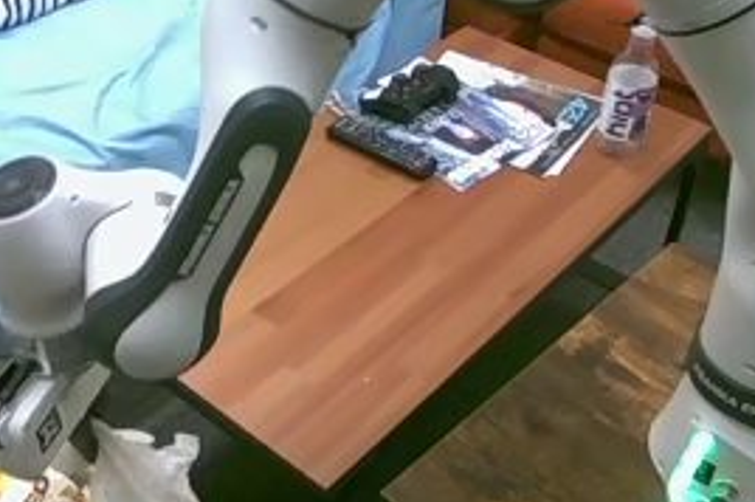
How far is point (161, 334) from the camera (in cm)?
80.7
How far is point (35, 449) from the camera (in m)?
0.933
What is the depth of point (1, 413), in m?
0.900
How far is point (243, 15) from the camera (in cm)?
76.3
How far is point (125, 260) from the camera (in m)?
0.827
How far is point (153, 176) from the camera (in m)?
0.901
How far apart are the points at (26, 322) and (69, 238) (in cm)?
8.7
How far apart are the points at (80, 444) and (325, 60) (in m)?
0.478
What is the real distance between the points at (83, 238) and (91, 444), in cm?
26.1
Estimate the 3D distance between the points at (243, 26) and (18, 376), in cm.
36.0
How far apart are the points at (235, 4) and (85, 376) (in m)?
0.397
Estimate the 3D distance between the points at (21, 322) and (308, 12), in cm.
35.4
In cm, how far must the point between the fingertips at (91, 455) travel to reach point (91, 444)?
3.7
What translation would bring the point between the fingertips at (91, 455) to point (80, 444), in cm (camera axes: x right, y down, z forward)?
-0.5, -1.9, -3.2
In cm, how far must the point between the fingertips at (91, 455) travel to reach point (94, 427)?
4.9
